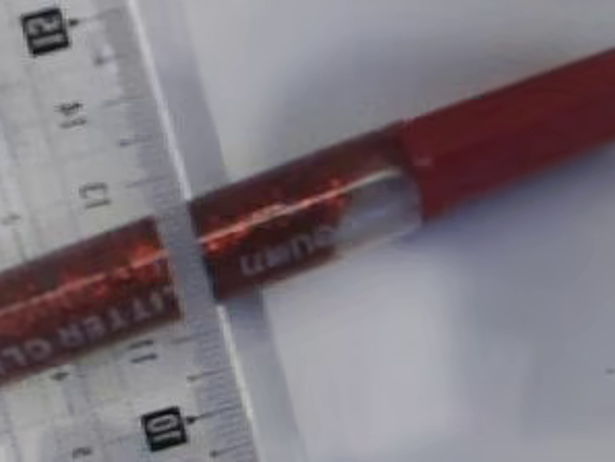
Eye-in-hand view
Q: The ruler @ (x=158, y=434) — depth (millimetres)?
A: about 127 millimetres
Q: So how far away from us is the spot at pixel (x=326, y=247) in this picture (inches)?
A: about 5.2 inches
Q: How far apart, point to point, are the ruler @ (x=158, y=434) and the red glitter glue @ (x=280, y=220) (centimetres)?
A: about 3.1 centimetres
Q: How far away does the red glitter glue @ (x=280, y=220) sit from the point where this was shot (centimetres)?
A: about 12.8 centimetres
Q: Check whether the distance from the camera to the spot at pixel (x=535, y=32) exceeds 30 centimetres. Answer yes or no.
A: no
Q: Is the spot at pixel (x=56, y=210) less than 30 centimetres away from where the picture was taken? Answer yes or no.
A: yes
